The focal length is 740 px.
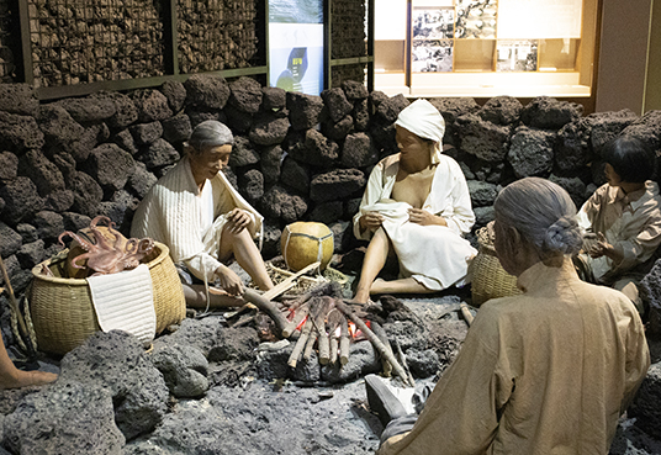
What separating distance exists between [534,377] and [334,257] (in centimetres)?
393

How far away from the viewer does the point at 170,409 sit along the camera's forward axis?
3741 millimetres

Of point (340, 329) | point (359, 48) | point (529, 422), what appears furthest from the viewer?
point (359, 48)

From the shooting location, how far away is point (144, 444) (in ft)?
11.2

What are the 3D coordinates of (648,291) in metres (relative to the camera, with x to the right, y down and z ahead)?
(1.59, 0.32, 3.84)

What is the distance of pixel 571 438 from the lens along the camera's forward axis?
8.80 ft

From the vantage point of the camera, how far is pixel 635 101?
9321 millimetres

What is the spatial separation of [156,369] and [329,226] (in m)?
3.17

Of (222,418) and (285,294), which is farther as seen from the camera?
(285,294)

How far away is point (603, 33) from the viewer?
917 cm

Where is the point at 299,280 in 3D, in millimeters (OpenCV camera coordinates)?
(-234, 388, 5424)

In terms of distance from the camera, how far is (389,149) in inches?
261

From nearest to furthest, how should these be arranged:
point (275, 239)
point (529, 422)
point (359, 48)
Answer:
point (529, 422) < point (275, 239) < point (359, 48)

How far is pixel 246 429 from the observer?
3.61 meters

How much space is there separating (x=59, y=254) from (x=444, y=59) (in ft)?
21.0

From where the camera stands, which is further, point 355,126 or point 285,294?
point 355,126

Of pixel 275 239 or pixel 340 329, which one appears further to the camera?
pixel 275 239

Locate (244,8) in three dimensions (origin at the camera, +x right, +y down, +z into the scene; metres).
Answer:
(-0.73, -1.87, 6.23)

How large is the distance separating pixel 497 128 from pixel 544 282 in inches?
155

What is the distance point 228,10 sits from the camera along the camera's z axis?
6.03 m

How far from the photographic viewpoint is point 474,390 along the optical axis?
256 centimetres

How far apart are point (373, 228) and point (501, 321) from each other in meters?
3.35

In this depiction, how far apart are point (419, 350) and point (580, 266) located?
1.48 meters
